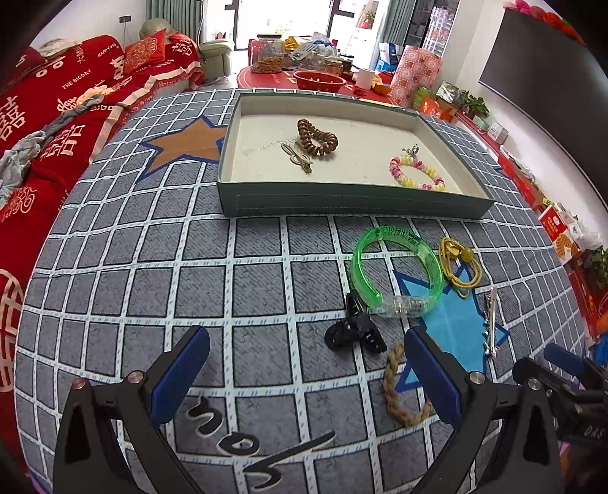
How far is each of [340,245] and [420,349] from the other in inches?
4.04

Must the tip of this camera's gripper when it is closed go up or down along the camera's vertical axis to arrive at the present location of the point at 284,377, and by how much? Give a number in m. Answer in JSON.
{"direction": "down", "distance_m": 0.032}

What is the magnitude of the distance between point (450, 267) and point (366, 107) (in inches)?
10.48

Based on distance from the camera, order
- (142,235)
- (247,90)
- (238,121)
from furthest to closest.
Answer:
1. (247,90)
2. (238,121)
3. (142,235)

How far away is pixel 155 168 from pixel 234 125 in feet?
0.328

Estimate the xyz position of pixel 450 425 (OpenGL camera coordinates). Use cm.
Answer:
(9.9, -11.4, -10.9)

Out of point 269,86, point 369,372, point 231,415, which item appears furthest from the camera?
point 269,86

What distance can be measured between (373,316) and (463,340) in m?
0.081

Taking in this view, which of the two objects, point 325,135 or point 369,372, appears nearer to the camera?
point 369,372

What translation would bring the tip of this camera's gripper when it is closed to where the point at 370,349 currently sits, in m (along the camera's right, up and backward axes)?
(0.039, -0.020, -0.003)

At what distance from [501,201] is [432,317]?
0.286 m

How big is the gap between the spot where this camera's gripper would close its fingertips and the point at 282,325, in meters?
0.016

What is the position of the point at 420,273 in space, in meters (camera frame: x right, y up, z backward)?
(0.091, -0.010, -0.172)

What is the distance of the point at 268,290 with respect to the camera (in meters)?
0.148

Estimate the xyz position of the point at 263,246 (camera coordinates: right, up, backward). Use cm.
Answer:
(-3.1, 1.0, -16.6)

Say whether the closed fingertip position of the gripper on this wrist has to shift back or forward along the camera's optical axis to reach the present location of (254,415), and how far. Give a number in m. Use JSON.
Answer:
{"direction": "back", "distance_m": 0.024}

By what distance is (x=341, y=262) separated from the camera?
0.168 metres

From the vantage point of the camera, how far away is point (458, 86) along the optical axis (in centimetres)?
162.1

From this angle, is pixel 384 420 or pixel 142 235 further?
pixel 142 235

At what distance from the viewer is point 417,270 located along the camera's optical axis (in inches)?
6.82

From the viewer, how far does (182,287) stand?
141 millimetres

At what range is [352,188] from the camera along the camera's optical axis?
0.167 meters

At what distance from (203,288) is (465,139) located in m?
0.587

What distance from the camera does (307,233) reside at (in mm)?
177

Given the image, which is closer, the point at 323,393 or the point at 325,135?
the point at 323,393

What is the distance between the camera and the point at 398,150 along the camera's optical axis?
0.273 metres

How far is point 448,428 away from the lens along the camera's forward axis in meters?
0.107
